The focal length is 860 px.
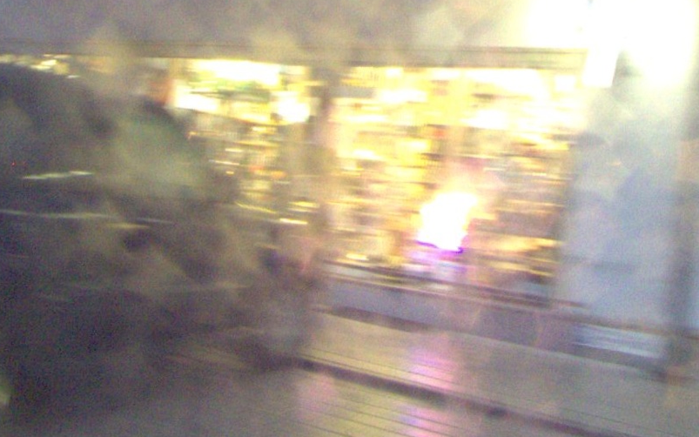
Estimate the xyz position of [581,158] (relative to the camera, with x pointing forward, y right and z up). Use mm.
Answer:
(7756, 2115, 527)

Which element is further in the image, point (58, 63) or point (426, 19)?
point (58, 63)

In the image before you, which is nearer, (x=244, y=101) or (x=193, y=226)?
(x=193, y=226)

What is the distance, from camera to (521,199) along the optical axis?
8075mm

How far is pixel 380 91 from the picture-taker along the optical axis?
8.90 m

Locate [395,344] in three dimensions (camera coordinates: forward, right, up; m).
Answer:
(8.26, 0.45, -1.16)

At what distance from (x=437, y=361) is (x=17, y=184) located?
3.76m

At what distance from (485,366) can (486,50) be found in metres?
3.01

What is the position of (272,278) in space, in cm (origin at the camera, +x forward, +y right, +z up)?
(597, -53, -40)

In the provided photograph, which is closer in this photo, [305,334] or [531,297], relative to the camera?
[305,334]

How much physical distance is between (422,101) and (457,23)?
3751 millimetres

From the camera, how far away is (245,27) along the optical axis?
968cm

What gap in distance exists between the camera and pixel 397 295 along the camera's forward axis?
8.53 metres

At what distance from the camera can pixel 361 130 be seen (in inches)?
375

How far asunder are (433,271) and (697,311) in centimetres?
268

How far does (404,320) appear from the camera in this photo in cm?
850

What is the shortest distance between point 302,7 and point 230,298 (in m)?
4.63

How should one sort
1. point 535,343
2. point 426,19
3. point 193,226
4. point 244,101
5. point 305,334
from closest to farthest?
point 193,226, point 305,334, point 535,343, point 426,19, point 244,101

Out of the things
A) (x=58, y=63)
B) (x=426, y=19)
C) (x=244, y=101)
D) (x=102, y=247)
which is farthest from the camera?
(x=58, y=63)

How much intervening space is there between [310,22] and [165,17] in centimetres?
203

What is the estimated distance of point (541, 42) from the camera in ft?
26.1

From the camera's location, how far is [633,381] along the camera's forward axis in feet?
23.5

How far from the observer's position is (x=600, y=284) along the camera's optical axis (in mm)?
7673
